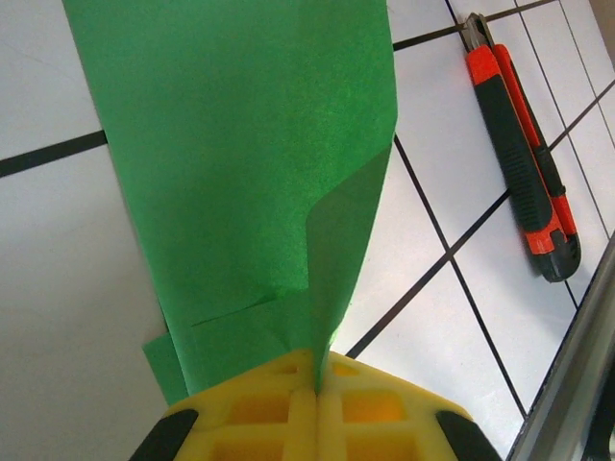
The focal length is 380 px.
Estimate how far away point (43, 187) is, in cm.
9.3
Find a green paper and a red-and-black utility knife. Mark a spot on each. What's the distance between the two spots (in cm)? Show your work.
Green paper: pixel (246, 112), depth ≈ 12.5 cm
Red-and-black utility knife: pixel (541, 208), depth ≈ 21.4 cm
Difference in the image plane ≈ 15.6 cm
Depth difference = 21.4 − 12.5 = 8.9 cm
Total distance = √(difference in the image plane² + depth difference²) = √(15.6² + 8.9²) = 18.0 cm
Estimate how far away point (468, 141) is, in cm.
21.1
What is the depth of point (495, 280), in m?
0.203
